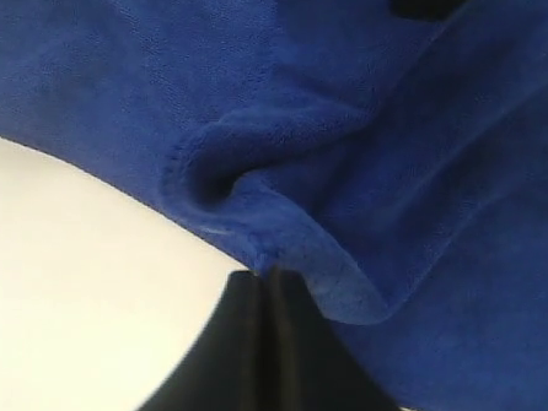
I want the one farther from the camera, the spot at pixel (231, 383) or the spot at pixel (106, 255). Use a full sentence.
Answer: Of the spot at pixel (231, 383) and the spot at pixel (106, 255), the more distant from the viewpoint is the spot at pixel (106, 255).
I want the one farther from the camera, the spot at pixel (365, 218) or the spot at pixel (1, 378). Use a full sentence.
Answer: Of the spot at pixel (365, 218) and the spot at pixel (1, 378), the more distant from the viewpoint is the spot at pixel (1, 378).
depth of the blue towel seen at (172, 33)
Use a full sentence.
Answer: The blue towel seen at (172, 33) lies at roughly 25.4 centimetres from the camera.
distance from camera to the spot at pixel (92, 32)? Use a full sentence.
Answer: Relative to the camera, the spot at pixel (92, 32) sits at a depth of 25.9 centimetres.
Camera-to-spot at pixel (141, 214) range? Use a full sentence.
Answer: From the viewpoint of this photo, the spot at pixel (141, 214) is 27.7 centimetres away.
the depth at the spot at pixel (119, 199)? Use a full sentence.
Answer: The camera is separated from the spot at pixel (119, 199) by 27.8 centimetres.
Please give distance of the blue towel seen at (172, 33) from the spot at pixel (106, 255). Use a full sentence.
Answer: Taking depth into account, the blue towel seen at (172, 33) and the spot at pixel (106, 255) are 10.6 centimetres apart.
